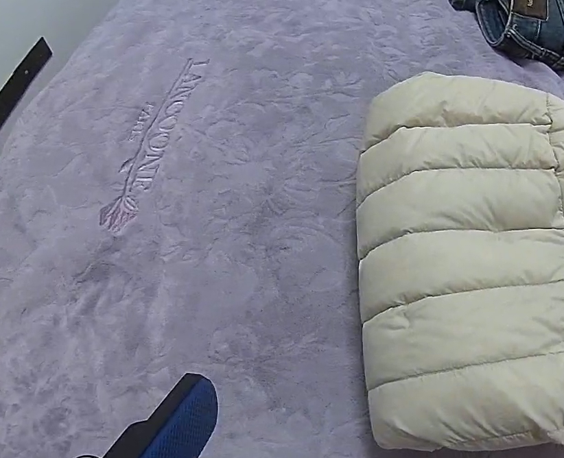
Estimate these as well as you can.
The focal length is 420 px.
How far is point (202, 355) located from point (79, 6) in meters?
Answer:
Around 1.157 m.
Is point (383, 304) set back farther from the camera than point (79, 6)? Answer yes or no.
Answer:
No.
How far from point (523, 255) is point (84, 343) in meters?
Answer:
Around 0.384 m.
